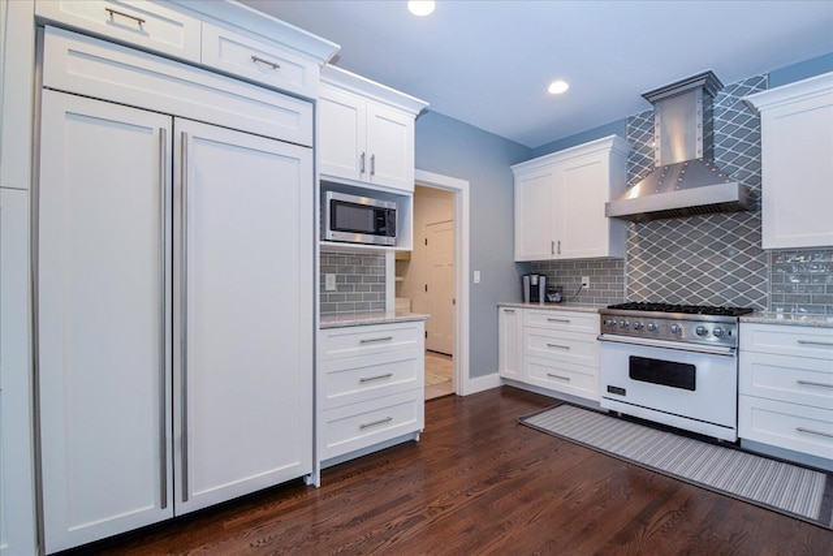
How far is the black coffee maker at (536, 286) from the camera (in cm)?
418.6
